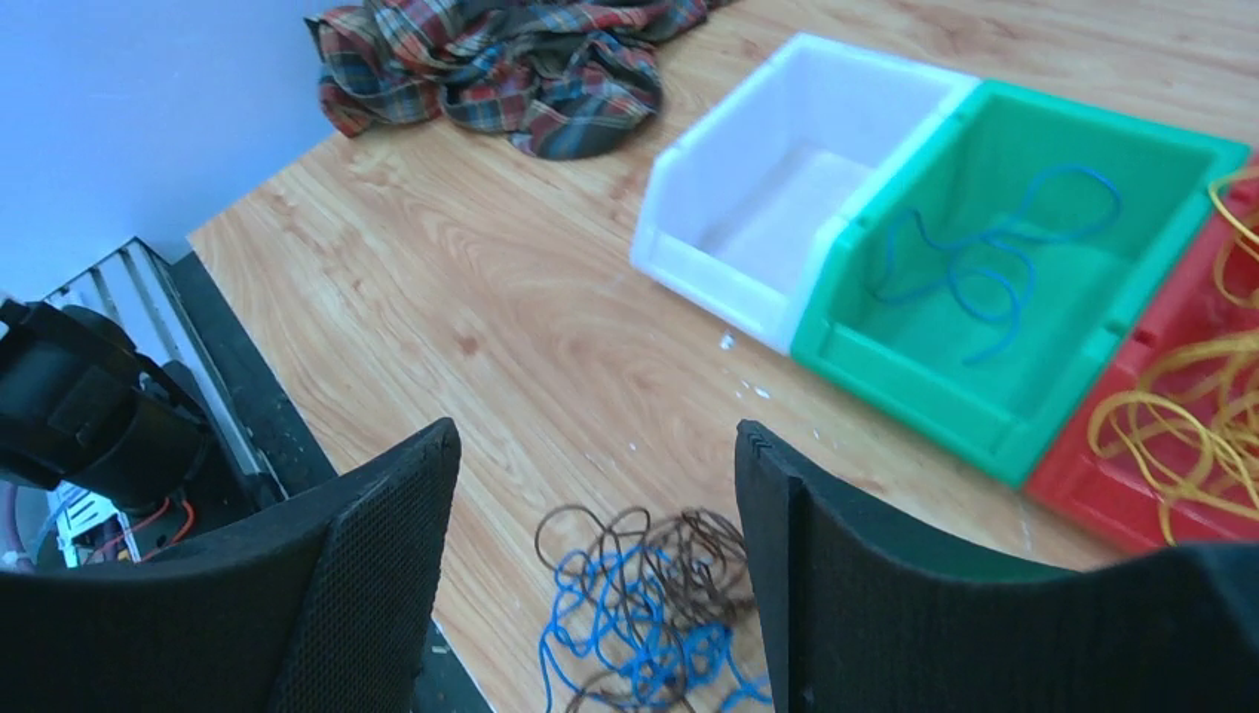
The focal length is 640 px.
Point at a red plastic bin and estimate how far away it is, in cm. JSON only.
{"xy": [1094, 489], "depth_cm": 25.4}
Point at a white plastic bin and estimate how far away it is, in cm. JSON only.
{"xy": [771, 171], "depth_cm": 45.2}
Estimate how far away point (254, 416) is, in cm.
45.9
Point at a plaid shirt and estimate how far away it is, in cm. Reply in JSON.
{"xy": [535, 70], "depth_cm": 53.8}
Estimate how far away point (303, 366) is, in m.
0.462
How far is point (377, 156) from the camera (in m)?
0.594
